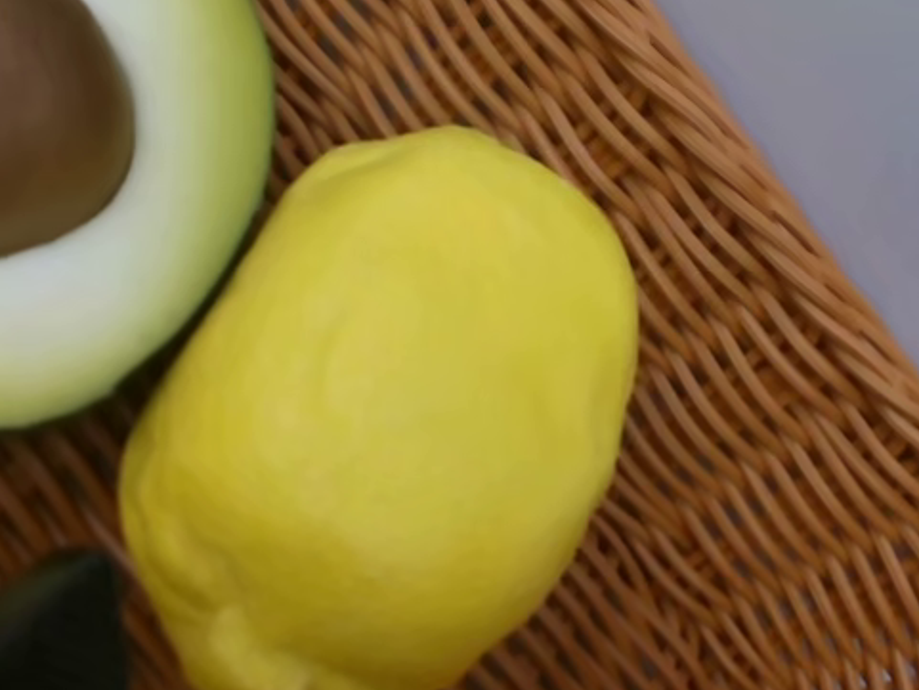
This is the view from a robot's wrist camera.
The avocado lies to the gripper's left.
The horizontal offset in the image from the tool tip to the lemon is 2.1 cm left.
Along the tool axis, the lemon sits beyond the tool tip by 2.0 cm.
